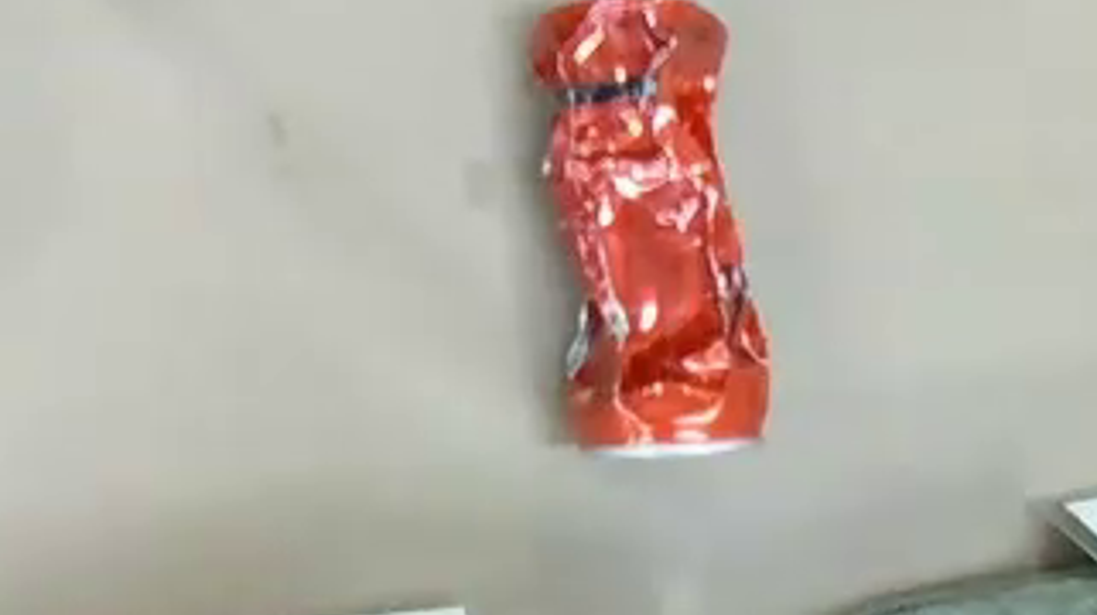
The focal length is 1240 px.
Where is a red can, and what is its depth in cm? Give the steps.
Pixel: (671, 374)
Edge pixels: (564, 231), (734, 213)
Apparent size = √((734 − 564)² + (231 − 213)²) = 171 px
True size ≈ 4.5 cm
Depth = focal length × true size / apparent size = 1240 × 4.5 / 171 = 32.6 cm
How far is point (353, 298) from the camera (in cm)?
33.0
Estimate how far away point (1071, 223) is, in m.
0.41
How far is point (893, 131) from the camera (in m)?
0.38
